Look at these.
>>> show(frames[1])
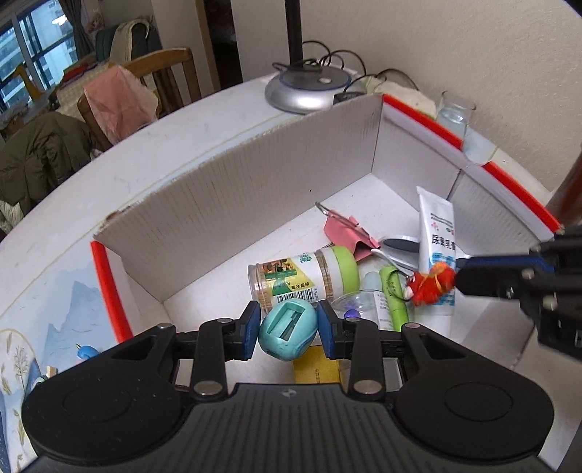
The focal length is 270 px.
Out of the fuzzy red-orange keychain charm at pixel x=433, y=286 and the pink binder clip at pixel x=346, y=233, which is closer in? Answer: fuzzy red-orange keychain charm
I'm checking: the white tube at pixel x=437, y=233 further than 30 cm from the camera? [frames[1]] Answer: No.
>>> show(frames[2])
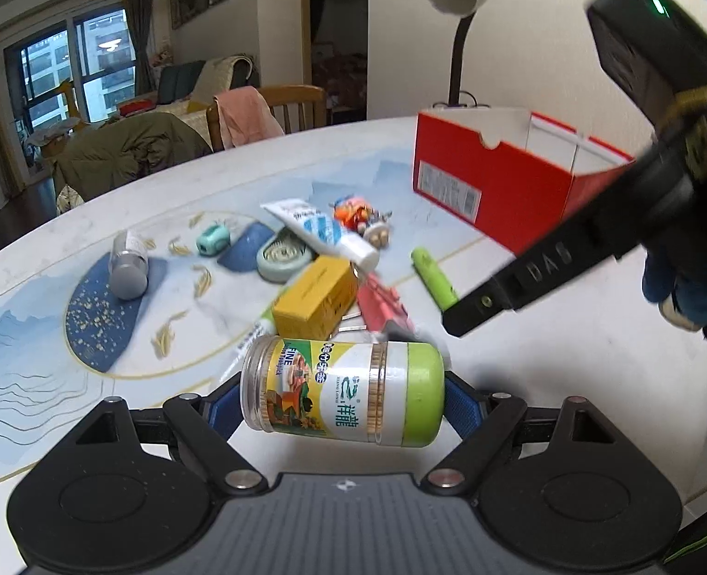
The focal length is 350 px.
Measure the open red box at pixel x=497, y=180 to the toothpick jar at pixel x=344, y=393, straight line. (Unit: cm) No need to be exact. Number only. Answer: 29
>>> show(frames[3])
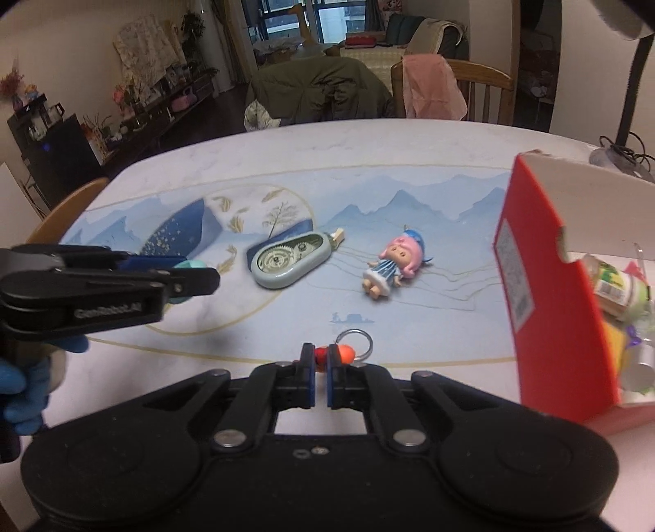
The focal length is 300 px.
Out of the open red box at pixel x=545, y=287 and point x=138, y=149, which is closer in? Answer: open red box at pixel x=545, y=287
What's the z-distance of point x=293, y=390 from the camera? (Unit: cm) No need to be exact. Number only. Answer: 9
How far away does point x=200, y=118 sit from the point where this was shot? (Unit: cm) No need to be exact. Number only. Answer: 312
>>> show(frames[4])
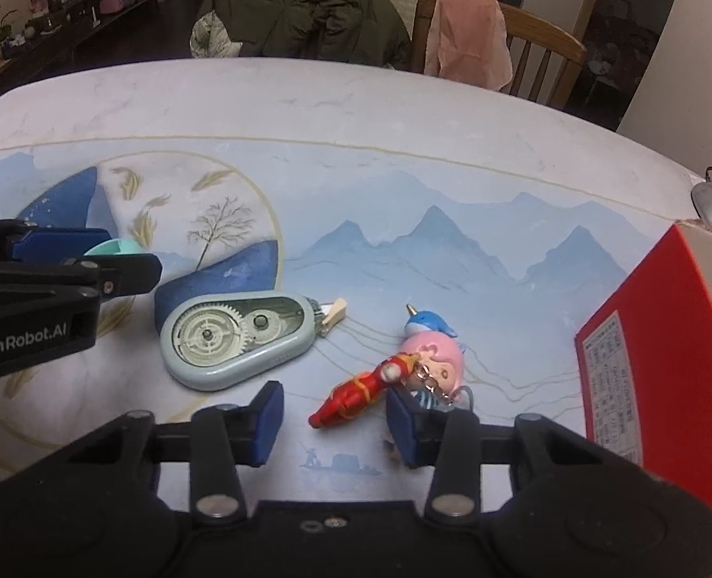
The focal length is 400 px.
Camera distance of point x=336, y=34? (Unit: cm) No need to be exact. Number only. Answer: 89
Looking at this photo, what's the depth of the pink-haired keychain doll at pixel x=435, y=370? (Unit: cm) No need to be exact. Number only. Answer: 17
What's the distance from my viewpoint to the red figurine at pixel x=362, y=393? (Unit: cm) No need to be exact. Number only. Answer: 16
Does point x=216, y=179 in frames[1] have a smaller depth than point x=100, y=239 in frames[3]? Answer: Yes.
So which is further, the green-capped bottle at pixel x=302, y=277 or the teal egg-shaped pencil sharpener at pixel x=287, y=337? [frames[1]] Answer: green-capped bottle
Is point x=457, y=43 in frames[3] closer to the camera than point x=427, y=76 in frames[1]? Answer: No.
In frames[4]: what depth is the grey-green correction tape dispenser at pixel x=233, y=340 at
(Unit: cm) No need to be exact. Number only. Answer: 19
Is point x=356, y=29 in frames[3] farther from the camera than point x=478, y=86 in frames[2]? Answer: Yes.
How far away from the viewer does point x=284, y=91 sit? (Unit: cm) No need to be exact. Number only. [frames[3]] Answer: 103
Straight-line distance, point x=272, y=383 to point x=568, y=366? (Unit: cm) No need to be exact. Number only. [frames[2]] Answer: 23
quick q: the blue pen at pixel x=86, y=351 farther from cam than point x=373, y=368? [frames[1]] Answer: Yes.
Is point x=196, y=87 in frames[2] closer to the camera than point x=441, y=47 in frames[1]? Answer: No.
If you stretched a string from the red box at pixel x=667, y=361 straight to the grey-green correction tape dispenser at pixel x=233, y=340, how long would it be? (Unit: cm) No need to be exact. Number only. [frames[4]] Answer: 21
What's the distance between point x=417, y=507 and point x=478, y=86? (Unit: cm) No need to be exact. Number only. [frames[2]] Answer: 107
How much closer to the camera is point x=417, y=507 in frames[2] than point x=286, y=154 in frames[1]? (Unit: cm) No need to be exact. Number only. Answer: 16
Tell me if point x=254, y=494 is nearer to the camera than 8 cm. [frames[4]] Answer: No.
